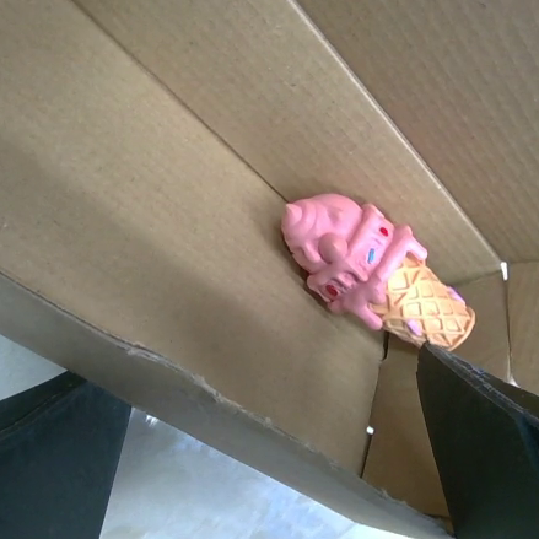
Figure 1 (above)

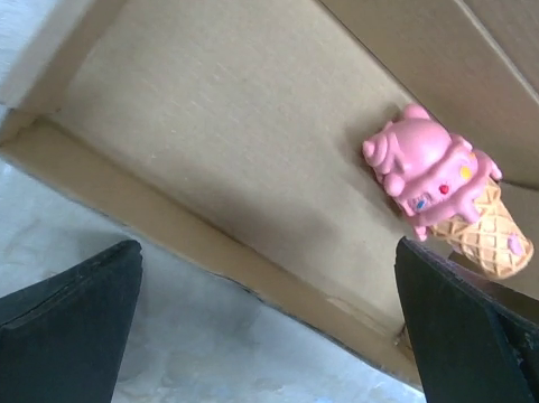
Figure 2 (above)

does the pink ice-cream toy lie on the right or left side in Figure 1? Right
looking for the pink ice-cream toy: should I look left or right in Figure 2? Right
